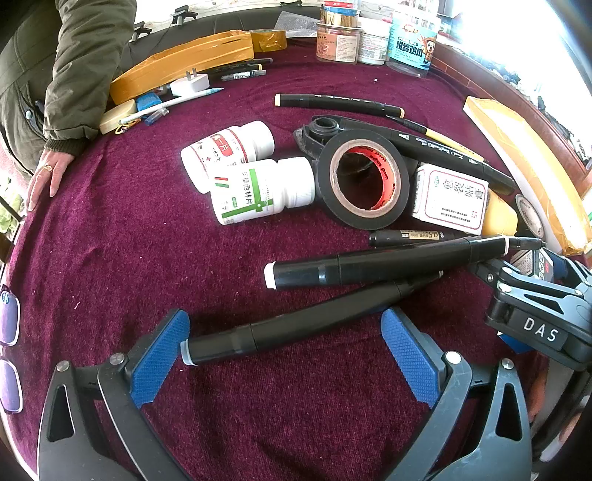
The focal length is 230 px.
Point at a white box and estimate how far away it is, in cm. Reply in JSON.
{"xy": [450, 198], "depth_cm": 10.5}
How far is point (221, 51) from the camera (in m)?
0.223
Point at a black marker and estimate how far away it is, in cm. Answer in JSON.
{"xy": [311, 326], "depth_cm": 9.6}
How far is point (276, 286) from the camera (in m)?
0.108
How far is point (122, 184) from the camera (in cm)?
16.4
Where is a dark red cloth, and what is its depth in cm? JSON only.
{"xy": [111, 259], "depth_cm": 12.7}
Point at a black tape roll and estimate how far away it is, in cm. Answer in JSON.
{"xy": [365, 180], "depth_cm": 15.3}
